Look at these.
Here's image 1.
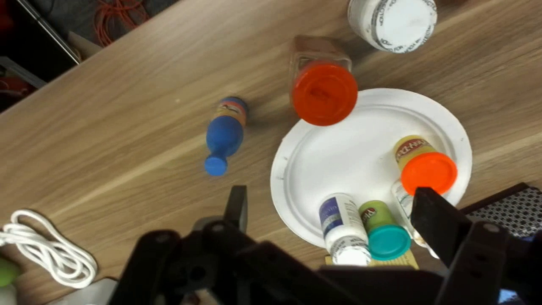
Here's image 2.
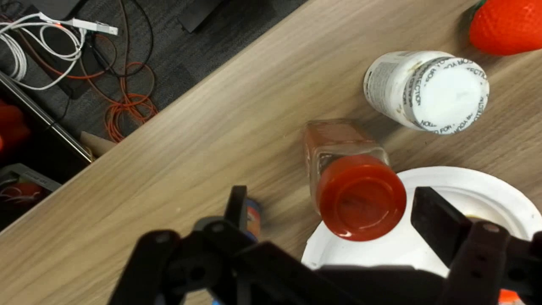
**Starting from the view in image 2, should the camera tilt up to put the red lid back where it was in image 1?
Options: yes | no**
no

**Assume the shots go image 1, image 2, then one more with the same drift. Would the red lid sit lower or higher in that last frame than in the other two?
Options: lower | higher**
lower

